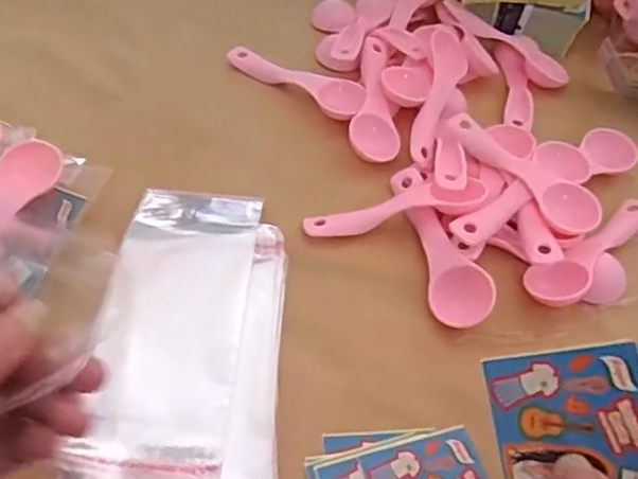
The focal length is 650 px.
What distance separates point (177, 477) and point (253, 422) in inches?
1.73

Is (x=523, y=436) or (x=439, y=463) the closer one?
(x=523, y=436)

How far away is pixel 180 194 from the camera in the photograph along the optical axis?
0.383 m

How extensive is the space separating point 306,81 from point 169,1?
135 millimetres

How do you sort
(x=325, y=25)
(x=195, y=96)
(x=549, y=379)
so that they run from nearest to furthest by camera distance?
(x=549, y=379) → (x=195, y=96) → (x=325, y=25)

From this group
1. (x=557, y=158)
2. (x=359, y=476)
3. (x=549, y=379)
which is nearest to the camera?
(x=549, y=379)

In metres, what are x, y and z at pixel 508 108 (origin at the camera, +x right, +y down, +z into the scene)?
(0.136, -0.094, 0.470)

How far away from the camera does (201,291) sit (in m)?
0.352

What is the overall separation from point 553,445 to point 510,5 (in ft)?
1.231

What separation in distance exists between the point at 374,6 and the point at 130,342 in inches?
13.47

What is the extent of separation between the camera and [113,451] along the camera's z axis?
11.75 inches

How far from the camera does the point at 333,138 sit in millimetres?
444

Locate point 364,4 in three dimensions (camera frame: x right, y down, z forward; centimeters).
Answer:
(3.7, -19.1, 53.1)

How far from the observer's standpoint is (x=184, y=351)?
1.100 feet

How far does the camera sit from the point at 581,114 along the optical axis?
0.476 meters

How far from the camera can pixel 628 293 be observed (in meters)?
0.387

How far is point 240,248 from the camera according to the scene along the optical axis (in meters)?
0.366

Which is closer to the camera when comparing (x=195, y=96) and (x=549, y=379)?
(x=549, y=379)

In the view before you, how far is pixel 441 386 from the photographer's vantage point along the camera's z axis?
0.348 meters

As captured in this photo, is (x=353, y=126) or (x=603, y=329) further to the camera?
(x=353, y=126)

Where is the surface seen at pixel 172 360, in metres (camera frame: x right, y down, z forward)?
(-0.075, 0.062, 0.331)

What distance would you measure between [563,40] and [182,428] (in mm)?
417

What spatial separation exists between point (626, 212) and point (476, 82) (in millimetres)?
149
